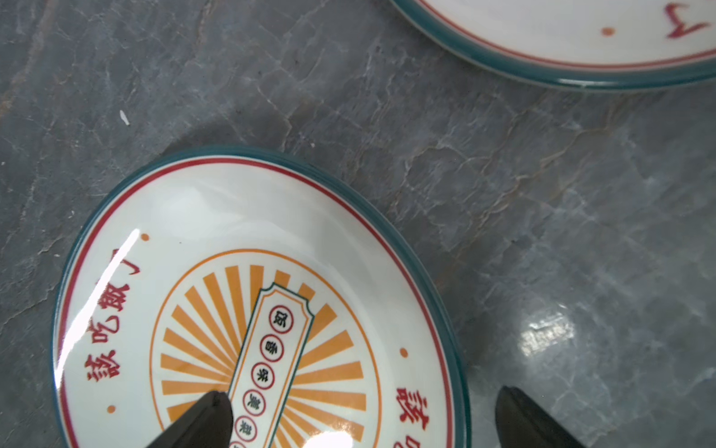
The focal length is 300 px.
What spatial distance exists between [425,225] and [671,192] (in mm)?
86

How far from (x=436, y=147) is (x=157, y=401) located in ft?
0.59

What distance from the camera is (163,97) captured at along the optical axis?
0.522 feet

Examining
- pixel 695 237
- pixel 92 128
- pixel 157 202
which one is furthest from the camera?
pixel 92 128

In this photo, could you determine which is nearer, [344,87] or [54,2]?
[344,87]

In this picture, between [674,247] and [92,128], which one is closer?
[674,247]

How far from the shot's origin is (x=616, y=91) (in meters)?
0.09

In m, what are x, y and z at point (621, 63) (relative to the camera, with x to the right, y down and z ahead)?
(0.081, -0.046, 0.093)

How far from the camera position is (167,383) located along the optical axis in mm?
154

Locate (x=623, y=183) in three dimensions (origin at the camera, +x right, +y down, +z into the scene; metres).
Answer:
(0.097, -0.014, 0.110)

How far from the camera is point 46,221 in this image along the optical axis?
0.18 metres

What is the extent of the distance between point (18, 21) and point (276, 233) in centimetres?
20.7

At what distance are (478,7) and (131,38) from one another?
17.1 centimetres

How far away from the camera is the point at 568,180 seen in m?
0.11

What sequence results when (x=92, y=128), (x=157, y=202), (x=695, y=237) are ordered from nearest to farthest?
(x=695, y=237), (x=157, y=202), (x=92, y=128)

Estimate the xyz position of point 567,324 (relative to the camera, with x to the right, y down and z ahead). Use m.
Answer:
(0.081, 0.037, 0.116)

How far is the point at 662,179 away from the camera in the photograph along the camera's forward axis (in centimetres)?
10.7

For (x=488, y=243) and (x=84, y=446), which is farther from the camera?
(x=84, y=446)

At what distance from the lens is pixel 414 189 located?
0.422 ft

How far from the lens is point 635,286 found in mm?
110

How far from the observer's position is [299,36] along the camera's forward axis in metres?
0.14

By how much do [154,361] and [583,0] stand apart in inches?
9.17

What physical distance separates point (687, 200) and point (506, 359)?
0.08 metres
